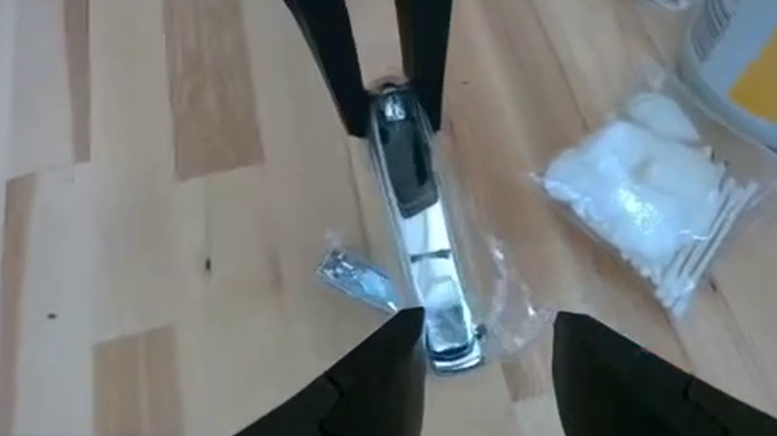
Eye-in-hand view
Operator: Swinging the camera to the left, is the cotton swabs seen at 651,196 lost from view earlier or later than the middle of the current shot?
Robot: earlier
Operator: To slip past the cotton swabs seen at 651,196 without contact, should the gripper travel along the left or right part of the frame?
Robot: left
